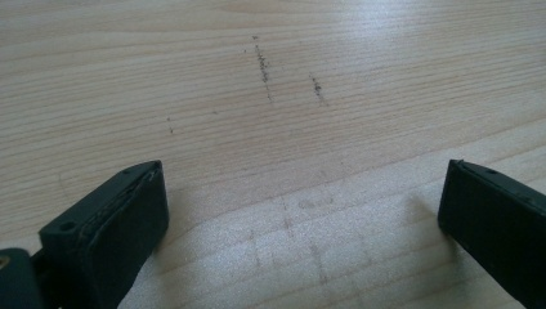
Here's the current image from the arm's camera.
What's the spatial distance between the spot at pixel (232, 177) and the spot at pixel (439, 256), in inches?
approx 2.9 inches
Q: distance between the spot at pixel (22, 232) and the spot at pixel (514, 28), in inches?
Approximately 8.9 inches.
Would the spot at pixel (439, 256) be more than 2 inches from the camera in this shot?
Yes.
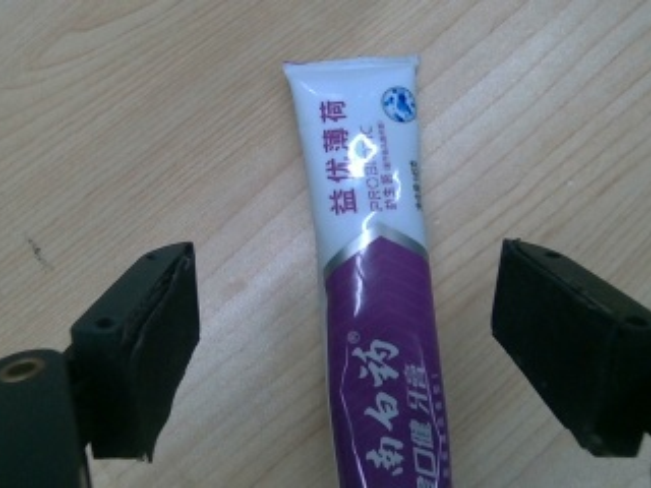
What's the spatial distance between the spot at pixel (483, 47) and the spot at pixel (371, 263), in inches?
approx 3.5 inches
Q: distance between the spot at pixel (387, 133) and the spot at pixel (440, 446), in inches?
Approximately 3.7 inches.
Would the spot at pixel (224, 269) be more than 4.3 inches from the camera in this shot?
Yes.
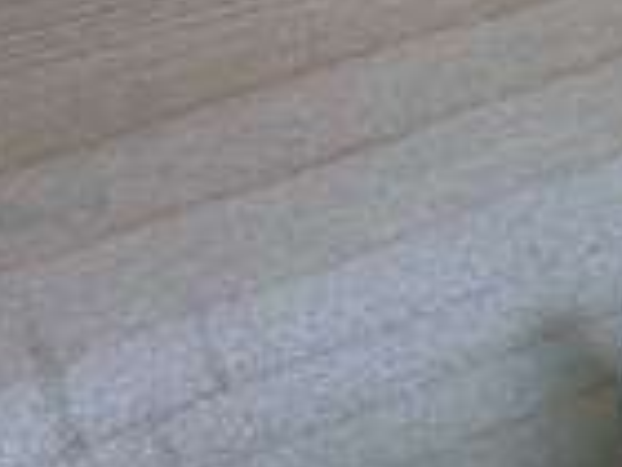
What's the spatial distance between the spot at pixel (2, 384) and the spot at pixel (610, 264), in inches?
approx 2.6 inches
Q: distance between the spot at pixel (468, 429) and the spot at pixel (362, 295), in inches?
Approximately 0.6 inches.
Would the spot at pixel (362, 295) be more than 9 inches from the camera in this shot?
No.
